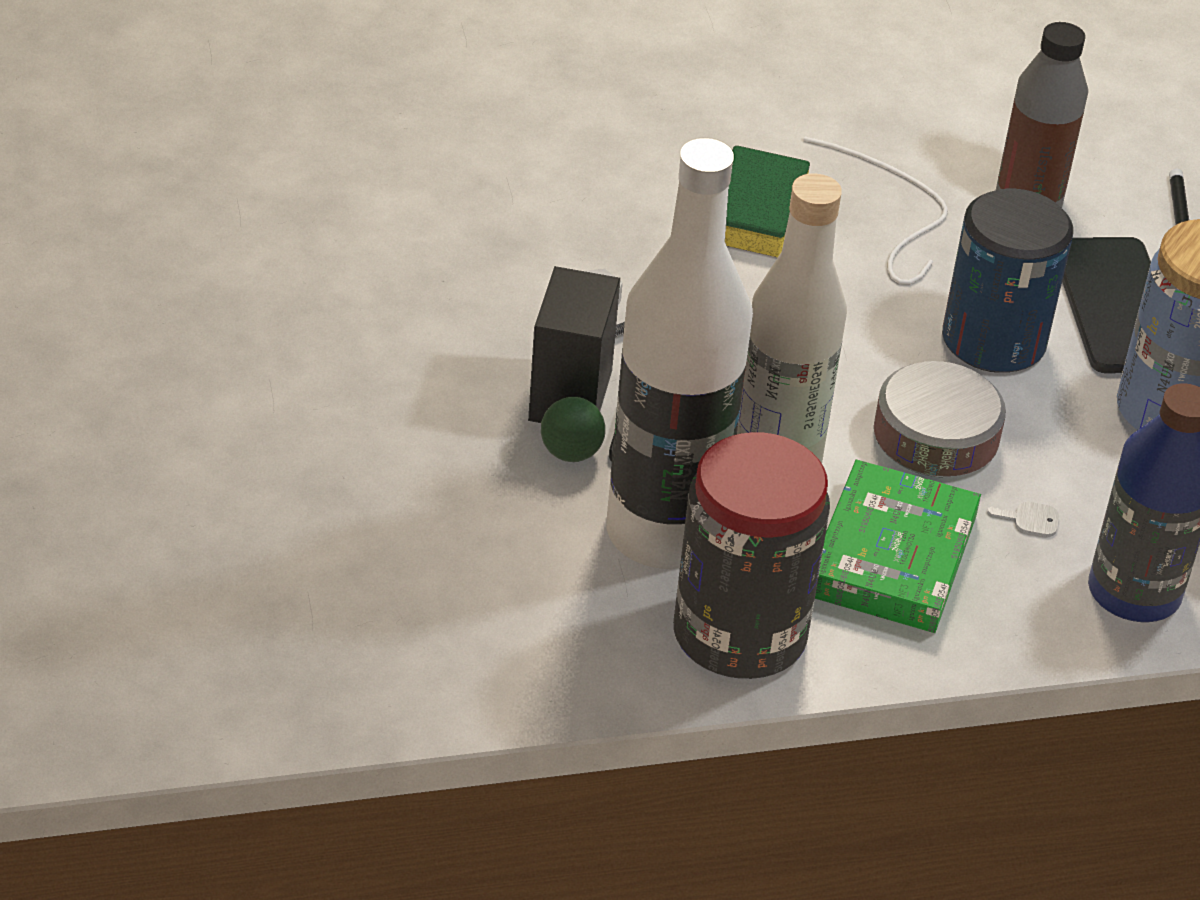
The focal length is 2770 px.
**What's the z-distance of the key at (1031, 518) from the camera in m? Return JSON.**
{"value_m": 1.81}

**Find the real distance, not the image one, between the phone at (1106, 295) and the bottle at (1046, 116). I need it in m. Return JSON.**
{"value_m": 0.14}

**Please tell me the depth of the sponge at (760, 199) as seen from the camera. I need it in m. Return JSON.**
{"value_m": 2.00}

**how far apart the key at (1031, 518) and the sponge at (760, 199)
I need it in m. Return JSON.**
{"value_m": 0.34}

**Give an estimate of the distance between the spot at (1097, 695) and the spot at (84, 443). I need it in m. Return JSON.**
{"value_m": 0.67}

**The spot at (721, 294) to the spot at (1130, 283), how far in m? Return JSON.**
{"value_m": 0.48}

**How far is the spot at (84, 443) from where the picture was taken in m? Return JSON.**
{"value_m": 1.81}

**Camera-to-phone at (1106, 295) range in m? Return JSON.**
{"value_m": 1.98}

